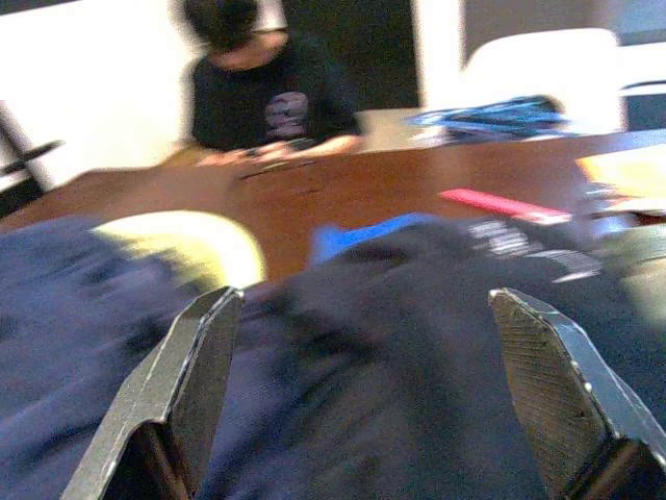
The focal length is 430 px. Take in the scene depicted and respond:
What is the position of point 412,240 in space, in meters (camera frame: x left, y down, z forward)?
(-0.050, -0.007, 0.264)

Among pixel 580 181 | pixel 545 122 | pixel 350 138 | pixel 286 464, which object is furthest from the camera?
pixel 350 138

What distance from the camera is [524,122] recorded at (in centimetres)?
77.9

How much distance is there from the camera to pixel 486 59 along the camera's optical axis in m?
0.899

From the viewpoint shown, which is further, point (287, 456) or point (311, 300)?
point (311, 300)

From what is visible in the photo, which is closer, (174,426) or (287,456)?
(174,426)

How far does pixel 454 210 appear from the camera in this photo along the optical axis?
46.0 cm

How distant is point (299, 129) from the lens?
102.8 cm

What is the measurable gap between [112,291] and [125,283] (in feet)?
0.035

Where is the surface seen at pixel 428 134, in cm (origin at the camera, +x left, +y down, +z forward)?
(-19.6, -23.6, 86.3)

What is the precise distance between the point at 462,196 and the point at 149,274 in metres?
0.336

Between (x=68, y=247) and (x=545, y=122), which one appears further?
(x=545, y=122)

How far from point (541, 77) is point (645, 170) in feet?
1.630

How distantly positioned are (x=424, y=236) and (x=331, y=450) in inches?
5.22

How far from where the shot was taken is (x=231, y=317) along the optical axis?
102mm

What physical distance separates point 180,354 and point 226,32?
952mm

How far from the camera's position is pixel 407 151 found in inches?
24.20

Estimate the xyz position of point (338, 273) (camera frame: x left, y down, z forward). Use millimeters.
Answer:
(-4, 15, 277)

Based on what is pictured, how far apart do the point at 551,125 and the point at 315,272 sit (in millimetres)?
680

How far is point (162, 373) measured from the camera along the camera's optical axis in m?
0.074

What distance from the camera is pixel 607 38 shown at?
80.4cm

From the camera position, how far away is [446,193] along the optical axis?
0.491 meters

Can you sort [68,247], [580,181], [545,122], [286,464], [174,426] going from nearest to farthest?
[174,426] < [286,464] < [68,247] < [580,181] < [545,122]
